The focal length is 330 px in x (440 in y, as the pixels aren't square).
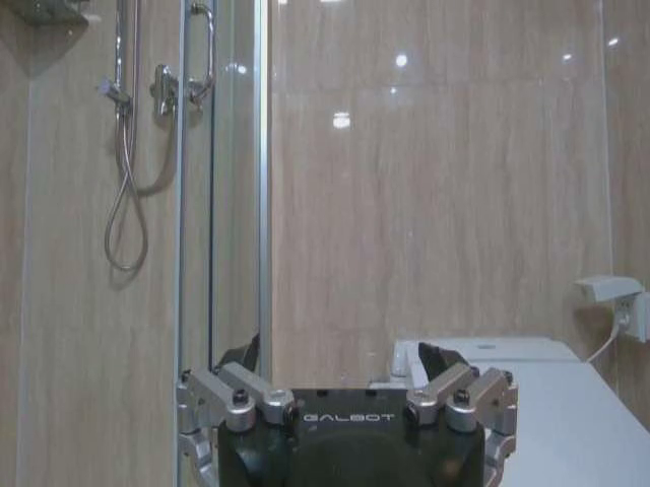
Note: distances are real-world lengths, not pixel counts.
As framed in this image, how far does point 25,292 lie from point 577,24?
66.08 inches

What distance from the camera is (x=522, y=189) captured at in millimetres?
870

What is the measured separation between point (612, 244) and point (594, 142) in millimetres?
207

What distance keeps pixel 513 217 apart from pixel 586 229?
186 mm

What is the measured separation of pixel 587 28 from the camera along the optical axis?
0.900 meters

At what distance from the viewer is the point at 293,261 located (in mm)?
897

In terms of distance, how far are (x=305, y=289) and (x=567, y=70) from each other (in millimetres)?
853

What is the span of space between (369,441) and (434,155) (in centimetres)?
87.7

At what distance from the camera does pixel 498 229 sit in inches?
33.99

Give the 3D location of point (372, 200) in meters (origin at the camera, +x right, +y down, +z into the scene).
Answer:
(0.122, -0.104, 0.897)

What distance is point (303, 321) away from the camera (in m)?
0.878

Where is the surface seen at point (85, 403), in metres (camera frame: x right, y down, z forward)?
(-0.666, 0.314, 0.903)

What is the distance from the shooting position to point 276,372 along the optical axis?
871 millimetres

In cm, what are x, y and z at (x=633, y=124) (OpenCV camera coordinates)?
(81.5, -25.5, 86.2)

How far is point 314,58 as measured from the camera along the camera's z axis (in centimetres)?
95.1

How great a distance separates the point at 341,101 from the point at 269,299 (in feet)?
1.517

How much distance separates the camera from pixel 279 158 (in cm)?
92.8

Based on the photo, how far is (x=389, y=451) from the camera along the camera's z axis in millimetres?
100
